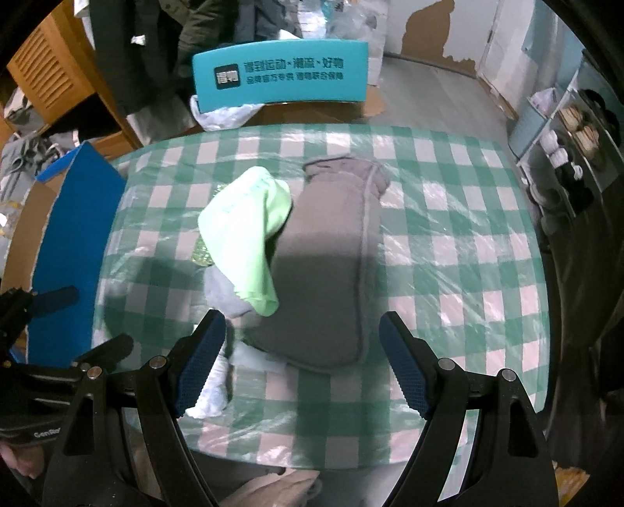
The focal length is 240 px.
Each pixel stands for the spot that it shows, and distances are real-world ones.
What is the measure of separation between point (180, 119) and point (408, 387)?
931mm

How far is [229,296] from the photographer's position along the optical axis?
0.204 m

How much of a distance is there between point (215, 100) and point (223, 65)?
0.265 ft

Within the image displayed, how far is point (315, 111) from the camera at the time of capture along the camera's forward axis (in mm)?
456

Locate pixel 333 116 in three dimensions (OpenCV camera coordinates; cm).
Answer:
(7.0, -30.6, 47.9)

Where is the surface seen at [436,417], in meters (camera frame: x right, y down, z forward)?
(0.037, 0.046, 0.047)

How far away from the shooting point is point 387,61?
3.443 feet

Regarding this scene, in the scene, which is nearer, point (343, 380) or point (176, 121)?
point (343, 380)

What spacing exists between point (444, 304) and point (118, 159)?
1.795 ft

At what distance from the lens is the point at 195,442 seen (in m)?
0.164

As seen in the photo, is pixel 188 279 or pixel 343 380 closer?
pixel 343 380

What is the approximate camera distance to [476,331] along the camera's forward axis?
203mm

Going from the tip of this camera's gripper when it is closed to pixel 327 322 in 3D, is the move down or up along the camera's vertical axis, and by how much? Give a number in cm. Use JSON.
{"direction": "down", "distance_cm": 2.6}

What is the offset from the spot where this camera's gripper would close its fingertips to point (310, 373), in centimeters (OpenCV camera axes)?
(0.6, 7.8, 7.7)

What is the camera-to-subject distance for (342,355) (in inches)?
7.67

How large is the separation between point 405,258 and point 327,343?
0.412 feet

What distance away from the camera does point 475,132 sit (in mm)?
801

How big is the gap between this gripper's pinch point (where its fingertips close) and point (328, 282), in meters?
0.088

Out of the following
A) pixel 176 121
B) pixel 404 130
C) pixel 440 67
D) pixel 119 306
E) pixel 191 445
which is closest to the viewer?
pixel 191 445

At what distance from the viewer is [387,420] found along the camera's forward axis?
17.5cm

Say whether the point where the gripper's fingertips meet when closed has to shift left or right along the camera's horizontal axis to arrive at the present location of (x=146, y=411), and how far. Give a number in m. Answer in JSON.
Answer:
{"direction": "left", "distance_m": 0.046}

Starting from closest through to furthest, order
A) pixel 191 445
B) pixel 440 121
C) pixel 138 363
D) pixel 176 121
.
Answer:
pixel 191 445
pixel 138 363
pixel 176 121
pixel 440 121

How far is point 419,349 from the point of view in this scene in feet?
0.256

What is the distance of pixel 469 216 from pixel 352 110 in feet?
1.189

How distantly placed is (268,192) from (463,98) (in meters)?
1.385

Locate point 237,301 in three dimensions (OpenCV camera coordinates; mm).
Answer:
(-57, 44, 205)

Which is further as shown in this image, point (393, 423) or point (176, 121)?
point (176, 121)
